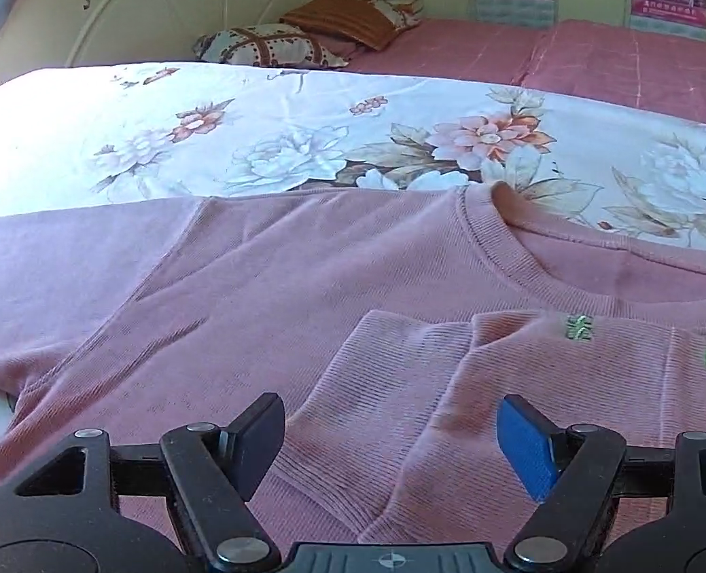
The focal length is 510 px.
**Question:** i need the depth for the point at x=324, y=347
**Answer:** 233 millimetres

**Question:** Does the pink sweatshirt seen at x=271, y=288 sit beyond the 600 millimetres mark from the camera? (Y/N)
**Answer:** N

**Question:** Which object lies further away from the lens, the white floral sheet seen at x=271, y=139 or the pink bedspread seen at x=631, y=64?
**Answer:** The pink bedspread

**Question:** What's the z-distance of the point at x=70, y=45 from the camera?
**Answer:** 1023 millimetres

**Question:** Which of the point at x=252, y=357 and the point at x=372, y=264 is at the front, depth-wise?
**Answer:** The point at x=252, y=357

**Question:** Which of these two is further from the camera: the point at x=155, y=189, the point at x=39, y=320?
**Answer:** The point at x=155, y=189

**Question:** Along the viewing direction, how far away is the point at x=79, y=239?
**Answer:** 345 millimetres

